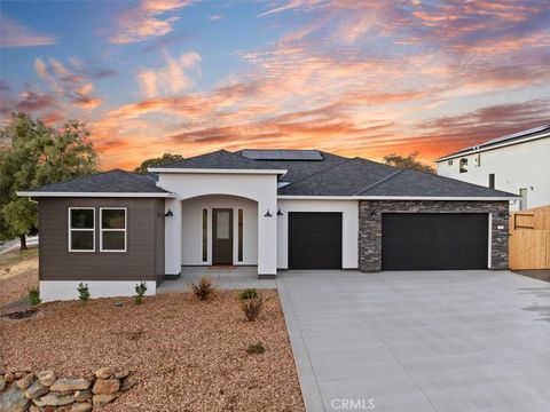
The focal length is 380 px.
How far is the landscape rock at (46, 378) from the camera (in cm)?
577.7
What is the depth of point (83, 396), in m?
5.594
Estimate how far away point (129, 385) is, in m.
5.611
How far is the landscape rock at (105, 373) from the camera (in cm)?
573.0
